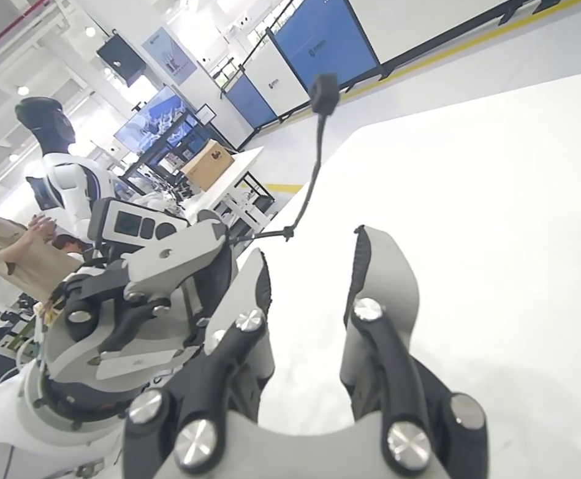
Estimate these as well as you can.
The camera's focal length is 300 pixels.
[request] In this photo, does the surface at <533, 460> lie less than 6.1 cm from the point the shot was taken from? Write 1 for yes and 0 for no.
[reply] 0
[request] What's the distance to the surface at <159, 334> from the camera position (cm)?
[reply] 16.3 cm
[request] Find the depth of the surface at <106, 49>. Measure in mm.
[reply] 4486 mm
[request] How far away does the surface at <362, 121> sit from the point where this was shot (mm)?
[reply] 2385 mm
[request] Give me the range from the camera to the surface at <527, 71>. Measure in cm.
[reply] 134.2 cm
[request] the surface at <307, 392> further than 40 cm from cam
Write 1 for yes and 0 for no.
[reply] 0
